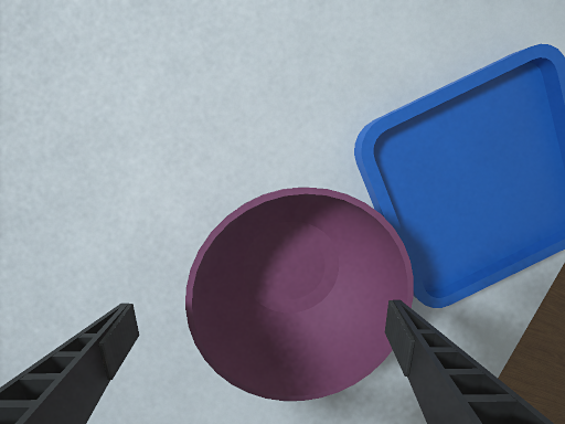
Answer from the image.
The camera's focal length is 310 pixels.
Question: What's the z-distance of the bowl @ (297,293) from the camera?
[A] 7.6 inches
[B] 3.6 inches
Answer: [A] 7.6 inches

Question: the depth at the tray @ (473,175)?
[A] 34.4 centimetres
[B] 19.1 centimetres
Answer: [B] 19.1 centimetres

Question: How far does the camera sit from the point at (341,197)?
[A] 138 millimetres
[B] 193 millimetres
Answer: [A] 138 millimetres

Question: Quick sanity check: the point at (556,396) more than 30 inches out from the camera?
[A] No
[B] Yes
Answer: [B] Yes

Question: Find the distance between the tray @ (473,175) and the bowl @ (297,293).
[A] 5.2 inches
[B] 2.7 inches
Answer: [A] 5.2 inches

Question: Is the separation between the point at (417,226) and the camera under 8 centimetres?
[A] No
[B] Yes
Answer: [A] No

